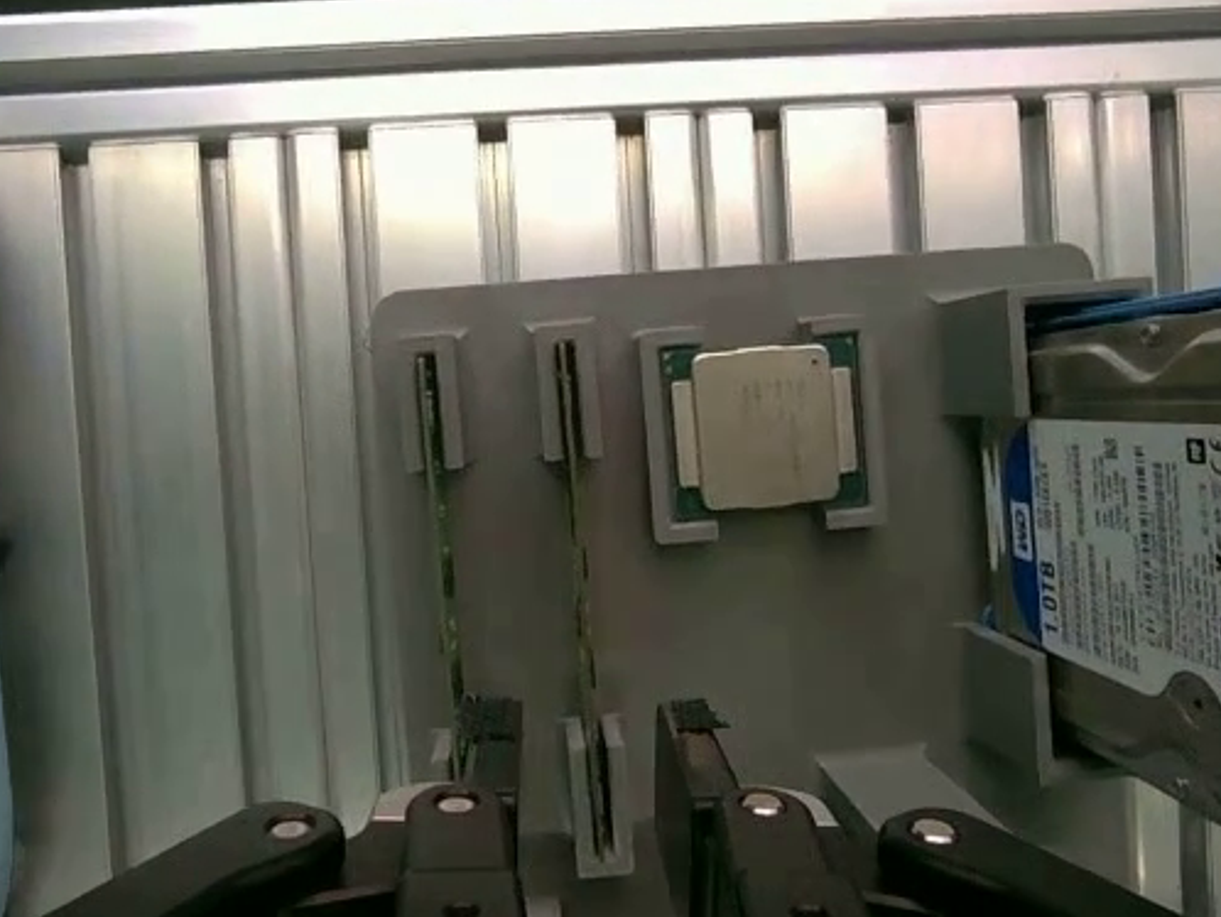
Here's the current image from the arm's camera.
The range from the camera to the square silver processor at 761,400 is 0.260 meters.
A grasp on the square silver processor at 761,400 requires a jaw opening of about 0.037 meters.
